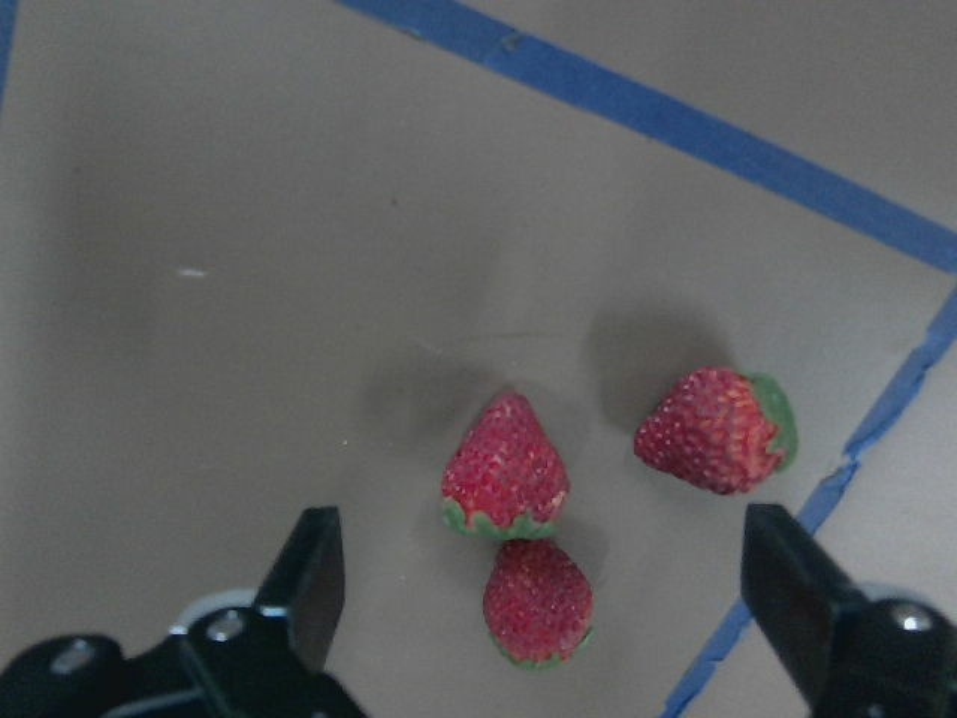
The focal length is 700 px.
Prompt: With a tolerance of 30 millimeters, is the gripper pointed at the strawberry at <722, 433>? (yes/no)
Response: No

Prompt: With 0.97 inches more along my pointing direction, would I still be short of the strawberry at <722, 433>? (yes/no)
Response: No

